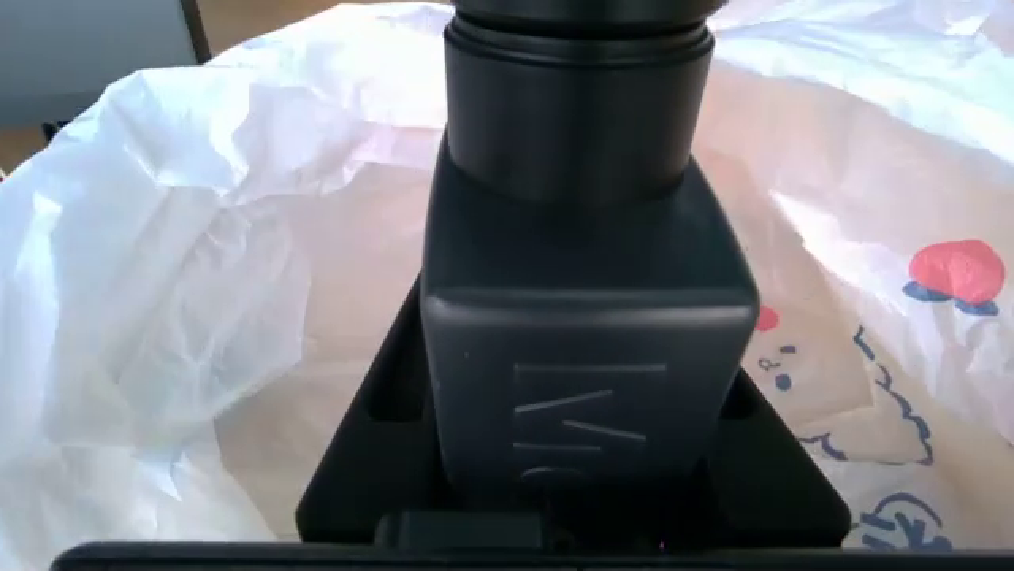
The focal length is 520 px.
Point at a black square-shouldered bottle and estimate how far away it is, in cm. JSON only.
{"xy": [590, 291], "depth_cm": 5.5}
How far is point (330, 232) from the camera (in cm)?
20.2
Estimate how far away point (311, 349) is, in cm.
23.1
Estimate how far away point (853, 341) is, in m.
0.220
